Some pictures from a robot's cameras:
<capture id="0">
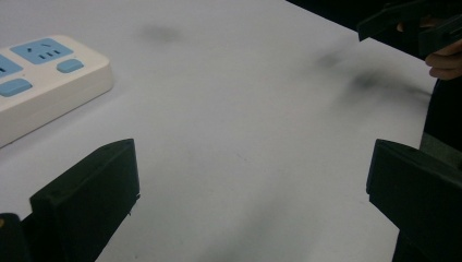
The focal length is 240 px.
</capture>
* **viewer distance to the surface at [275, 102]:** 27.0 cm.
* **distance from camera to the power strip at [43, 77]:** 18.0 cm.
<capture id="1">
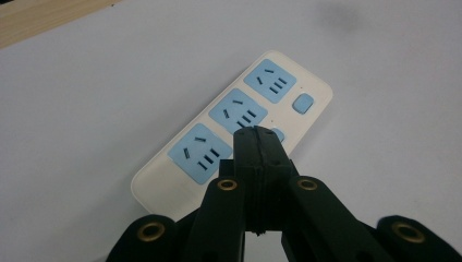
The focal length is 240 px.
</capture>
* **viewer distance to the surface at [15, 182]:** 17.7 cm.
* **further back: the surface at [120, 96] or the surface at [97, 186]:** The surface at [120, 96].
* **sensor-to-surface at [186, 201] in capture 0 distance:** 16.6 cm.
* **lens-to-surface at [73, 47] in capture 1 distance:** 23.2 cm.
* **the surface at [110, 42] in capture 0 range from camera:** 28.6 cm.
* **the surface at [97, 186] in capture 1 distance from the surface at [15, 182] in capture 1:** 6.1 cm.
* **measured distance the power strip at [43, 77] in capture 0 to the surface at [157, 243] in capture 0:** 15.3 cm.
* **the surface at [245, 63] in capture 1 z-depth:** 23.7 cm.
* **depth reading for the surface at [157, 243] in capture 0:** 14.3 cm.
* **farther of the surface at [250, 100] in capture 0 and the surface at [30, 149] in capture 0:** The surface at [250, 100] in capture 0.
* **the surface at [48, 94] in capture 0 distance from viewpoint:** 17.4 cm.
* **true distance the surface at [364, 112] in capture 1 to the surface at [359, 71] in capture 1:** 4.8 cm.
